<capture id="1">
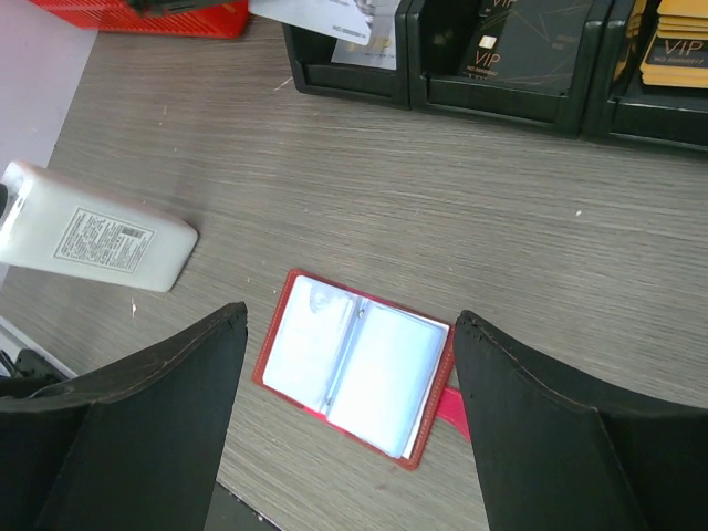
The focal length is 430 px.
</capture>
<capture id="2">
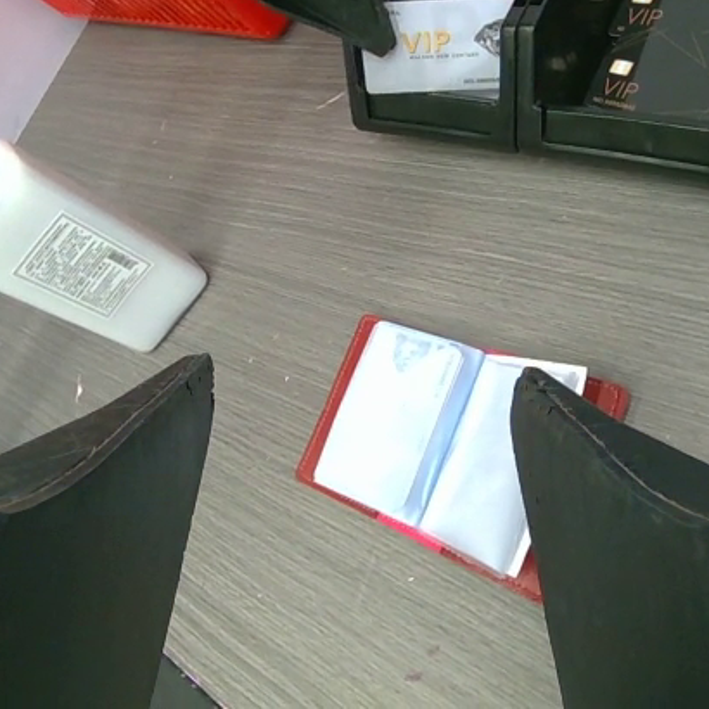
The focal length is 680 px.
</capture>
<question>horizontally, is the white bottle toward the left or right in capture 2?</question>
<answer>left</answer>
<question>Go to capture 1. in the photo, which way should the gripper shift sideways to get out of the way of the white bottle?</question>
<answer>right</answer>
